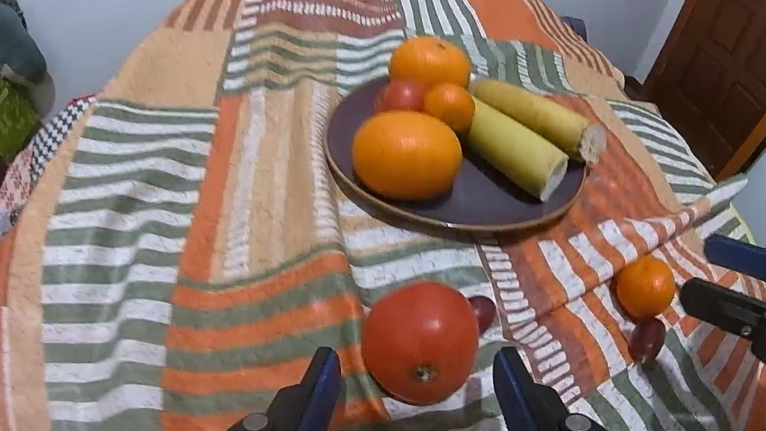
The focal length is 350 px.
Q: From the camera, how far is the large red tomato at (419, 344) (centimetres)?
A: About 12.1 cm.
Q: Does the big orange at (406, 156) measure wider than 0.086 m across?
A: No.
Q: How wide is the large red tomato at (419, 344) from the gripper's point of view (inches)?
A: About 1.7 in.
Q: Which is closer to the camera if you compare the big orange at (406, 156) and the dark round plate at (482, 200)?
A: The big orange.
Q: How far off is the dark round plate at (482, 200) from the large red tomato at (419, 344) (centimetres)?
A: About 12.5 cm.
